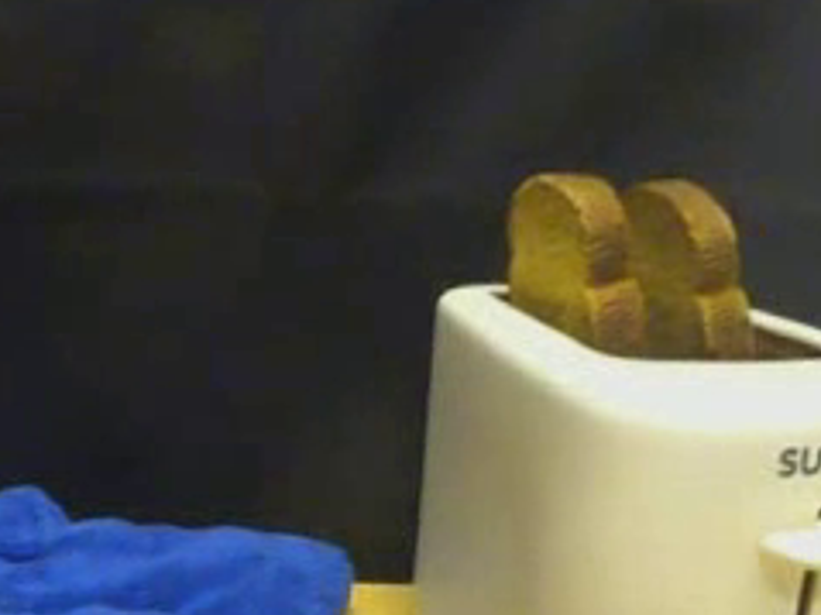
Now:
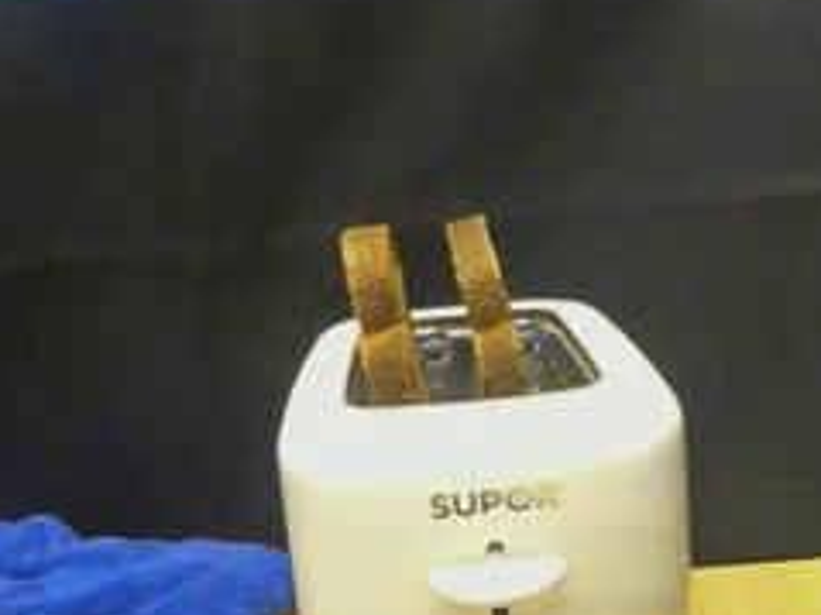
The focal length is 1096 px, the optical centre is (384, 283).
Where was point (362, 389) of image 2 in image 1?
[600, 340]
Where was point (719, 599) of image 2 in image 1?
out of view
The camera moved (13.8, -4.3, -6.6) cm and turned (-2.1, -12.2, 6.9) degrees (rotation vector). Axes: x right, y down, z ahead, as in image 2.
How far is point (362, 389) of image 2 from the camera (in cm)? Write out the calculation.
Same point in image 1: (600, 340)
Lens distortion: too large to triangulate
Estimated depth: about 37.7 cm
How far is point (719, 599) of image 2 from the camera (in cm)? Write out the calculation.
Same point in image 1: out of view, so can't triangulate
Estimated depth: about 50.1 cm
